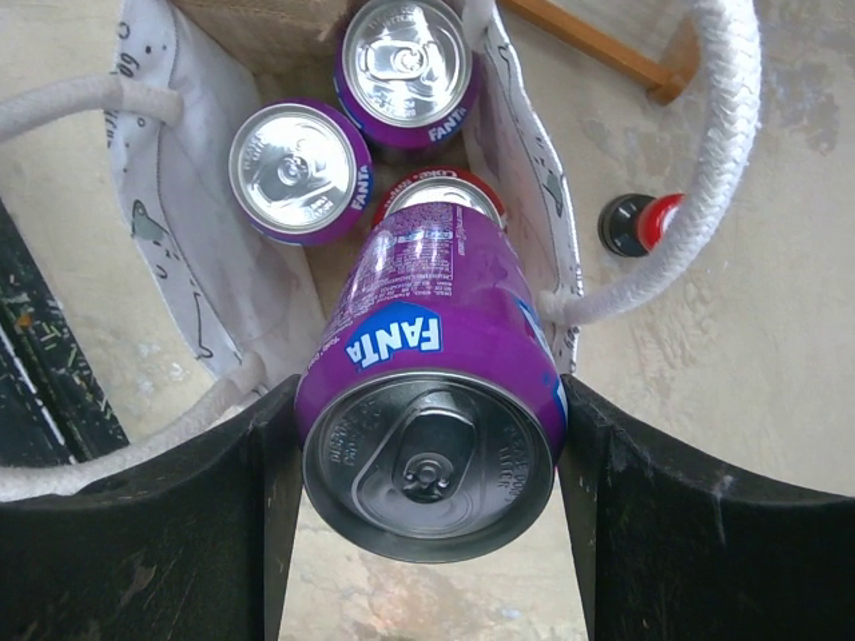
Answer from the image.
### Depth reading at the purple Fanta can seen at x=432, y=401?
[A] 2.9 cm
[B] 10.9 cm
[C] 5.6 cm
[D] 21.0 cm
B

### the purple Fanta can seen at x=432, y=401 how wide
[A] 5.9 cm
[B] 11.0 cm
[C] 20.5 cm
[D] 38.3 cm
A

